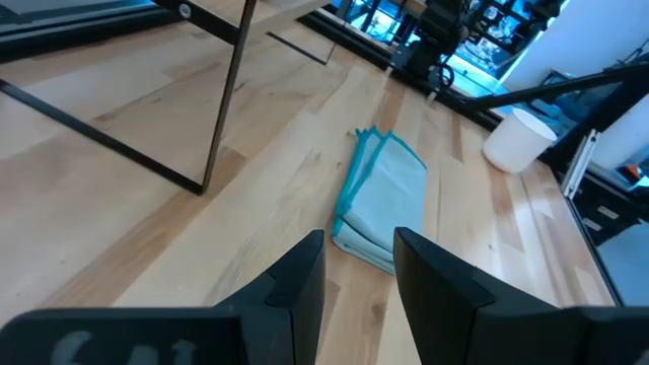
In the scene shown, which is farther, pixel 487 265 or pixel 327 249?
pixel 487 265

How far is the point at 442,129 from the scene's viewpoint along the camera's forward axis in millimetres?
623

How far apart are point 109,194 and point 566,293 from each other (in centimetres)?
51.5

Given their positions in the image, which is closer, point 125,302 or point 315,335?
point 315,335

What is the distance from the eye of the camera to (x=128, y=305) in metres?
0.200

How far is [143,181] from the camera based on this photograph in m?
0.266

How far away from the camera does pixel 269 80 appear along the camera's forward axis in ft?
1.552

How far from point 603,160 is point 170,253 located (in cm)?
459.2

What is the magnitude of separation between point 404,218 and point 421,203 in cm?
5.6

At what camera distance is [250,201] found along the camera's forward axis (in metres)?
0.300

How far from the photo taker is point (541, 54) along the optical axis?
163.73 inches

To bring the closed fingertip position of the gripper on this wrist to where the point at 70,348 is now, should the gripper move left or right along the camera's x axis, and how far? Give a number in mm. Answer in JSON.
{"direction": "left", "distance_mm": 39}

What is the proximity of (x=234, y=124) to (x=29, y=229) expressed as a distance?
207 millimetres

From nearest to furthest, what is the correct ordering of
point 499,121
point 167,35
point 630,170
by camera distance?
point 167,35 < point 499,121 < point 630,170

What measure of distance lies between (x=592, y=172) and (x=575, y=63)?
4.381 metres

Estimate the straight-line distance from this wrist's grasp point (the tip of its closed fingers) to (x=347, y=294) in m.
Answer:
0.180

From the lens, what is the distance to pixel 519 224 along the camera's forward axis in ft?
1.595

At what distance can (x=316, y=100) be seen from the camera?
0.491m

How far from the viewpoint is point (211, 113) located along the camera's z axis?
0.364 metres

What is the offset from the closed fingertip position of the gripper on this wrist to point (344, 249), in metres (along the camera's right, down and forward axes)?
(0.005, 0.040, 0.195)

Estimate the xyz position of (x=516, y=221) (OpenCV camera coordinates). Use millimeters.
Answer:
(284, 54, 491)

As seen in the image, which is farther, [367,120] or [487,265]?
[367,120]

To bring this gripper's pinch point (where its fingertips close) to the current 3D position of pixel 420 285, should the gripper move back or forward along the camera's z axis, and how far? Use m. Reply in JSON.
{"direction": "back", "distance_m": 0.027}

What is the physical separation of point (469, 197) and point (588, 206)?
1.481 feet

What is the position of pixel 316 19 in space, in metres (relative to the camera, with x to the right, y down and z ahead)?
(-0.024, -0.360, 0.709)

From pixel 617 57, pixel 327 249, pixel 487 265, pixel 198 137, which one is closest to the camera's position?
pixel 327 249

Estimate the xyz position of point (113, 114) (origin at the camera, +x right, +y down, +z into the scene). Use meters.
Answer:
(-0.201, -0.067, 0.304)
